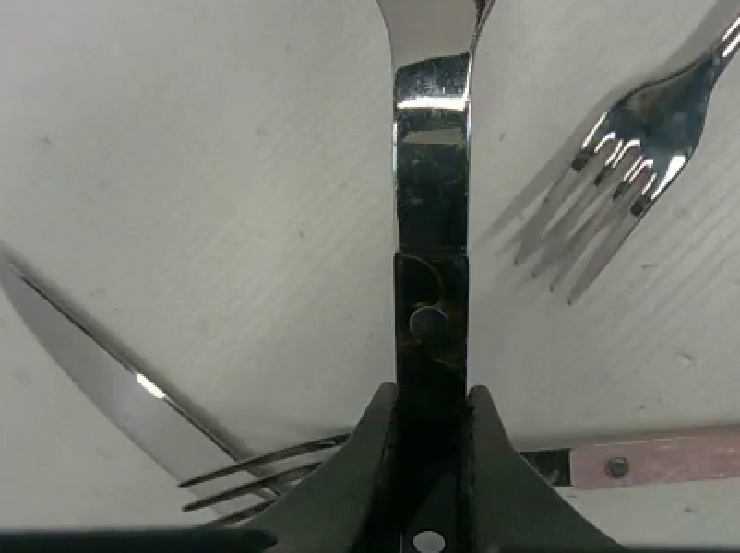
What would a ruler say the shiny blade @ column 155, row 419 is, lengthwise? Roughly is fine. 7 centimeters
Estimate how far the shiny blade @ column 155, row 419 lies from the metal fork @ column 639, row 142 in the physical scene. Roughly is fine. 14 centimeters
